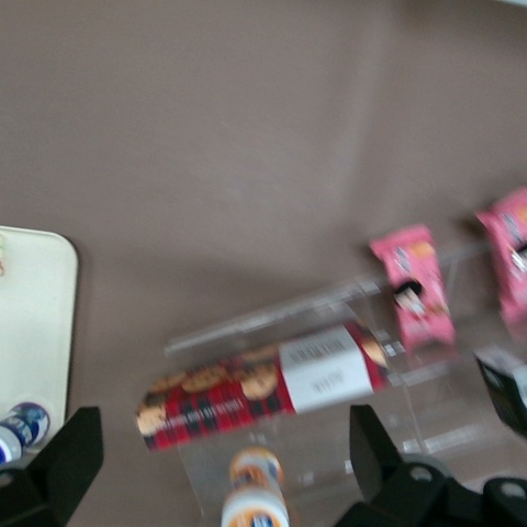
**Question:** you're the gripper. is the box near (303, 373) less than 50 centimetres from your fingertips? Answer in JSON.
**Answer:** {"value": true}

